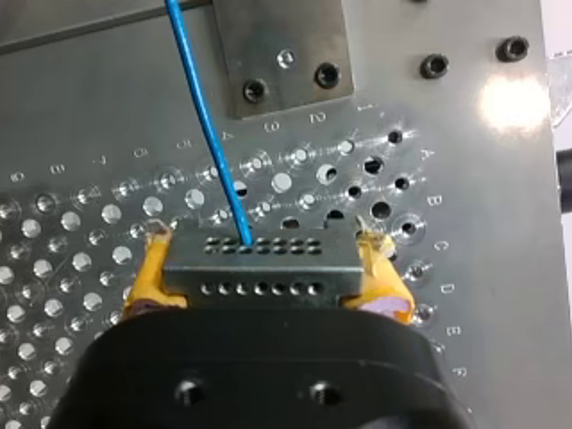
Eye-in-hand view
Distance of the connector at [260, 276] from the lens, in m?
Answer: 0.112 metres, roughly.
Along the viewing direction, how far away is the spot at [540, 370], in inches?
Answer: Depth: 10.4 inches.
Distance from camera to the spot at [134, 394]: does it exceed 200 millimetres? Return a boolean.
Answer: false
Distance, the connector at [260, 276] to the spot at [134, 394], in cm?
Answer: Straight line: 4.5 centimetres.
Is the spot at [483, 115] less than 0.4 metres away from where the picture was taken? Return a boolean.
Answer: true
